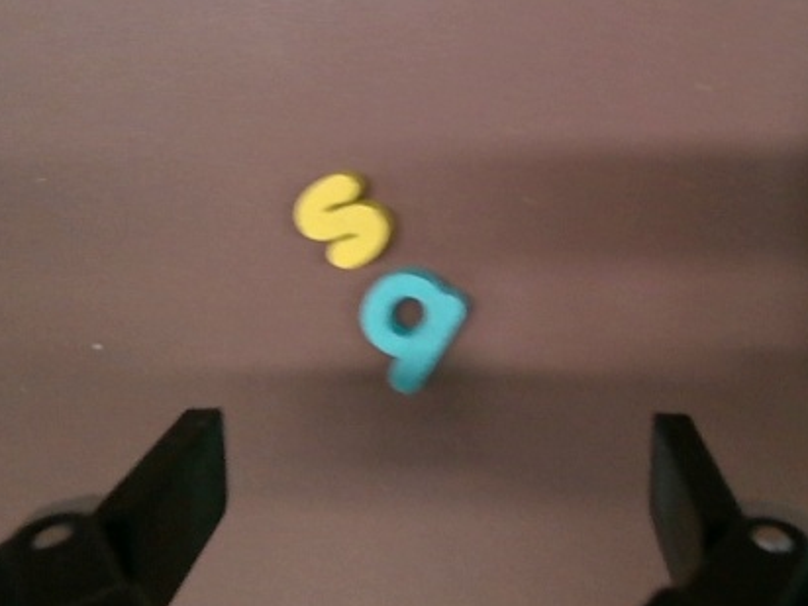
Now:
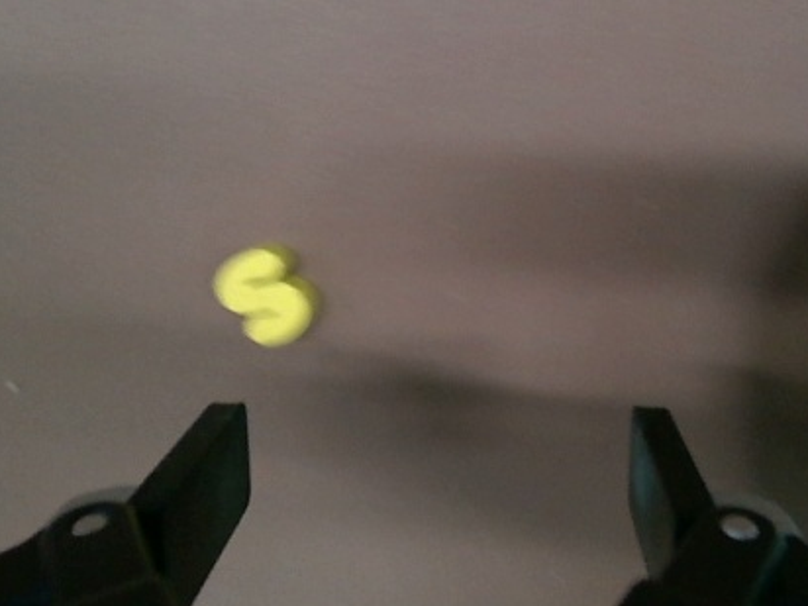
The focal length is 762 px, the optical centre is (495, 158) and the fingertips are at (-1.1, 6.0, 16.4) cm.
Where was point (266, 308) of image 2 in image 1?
[346, 232]
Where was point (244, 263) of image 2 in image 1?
[321, 189]
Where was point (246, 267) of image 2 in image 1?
[323, 193]
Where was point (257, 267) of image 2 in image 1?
[335, 192]
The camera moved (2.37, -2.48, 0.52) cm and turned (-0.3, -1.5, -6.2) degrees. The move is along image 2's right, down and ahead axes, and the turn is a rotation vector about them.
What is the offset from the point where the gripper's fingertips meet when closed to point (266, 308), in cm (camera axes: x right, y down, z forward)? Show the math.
Match in image 1: (346, 232)
Lens distortion: small
Corrected for the turn = (346, 232) rotated by (0.3, 1.5, 6.2) degrees = (360, 212)
Disparity in y = 212 − 308 = -96 px
Pixels from centre = 212 − 158 = 54 px
Depth = (focal length × move down − pixels from centre × move ahead) ÷ disparity = (762 × (-2.48) − 54 × 0.52) ÷ (-96) = (-1889.76 − 28.08) ÷ (-96) = -1917.84 ÷ (-96) = 20.0 cm
Right of the camera = (x − centre x) × depth ÷ focal length = (266 − 495) × 20.0 ÷ 762 = -6.0 cm
Down from the camera = (y − centre y) × depth ÷ focal length = (308 − 158) × 20.0 ÷ 762 = 3.9 cm
From the fingertips = (right, down, depth) − fingertips = (-6.0, 3.9, 20.0) − (-1.1, 6.0, 16.4) = (-4.9, -2.1, 3.6) cm
Between the fingers? no
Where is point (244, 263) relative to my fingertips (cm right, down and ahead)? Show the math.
Match in image 1: (321, 189)
Lens distortion: small
Corrected for the turn = (321, 189) rotated by (0.3, 1.5, 6.2) degrees = (340, 167)
Disparity in x = 340 − 244 = 96 px
Pixels from centre = 340 − 495 = -155 px
Depth = (focal length × move right − pixels from centre × move ahead) ÷ disparity = (762 × 2.37 − (-155) × 0.52) ÷ 96 = (1805.94 − (-80.6)) ÷ 96 = 1886.54 ÷ 96 = 19.7 cm
Right of the camera = (x − centre x) × depth ÷ focal length = (244 − 495) × 19.7 ÷ 762 = -6.5 cm
Down from the camera = (y − centre y) × depth ÷ focal length = (263 − 158) × 19.7 ÷ 762 = 2.7 cm
From the fingertips = (right, down, depth) − fingertips = (-6.5, 2.7, 19.7) − (-1.1, 6.0, 16.4) = (-5.4, -3.3, 3.3) cm
Between the fingers? no
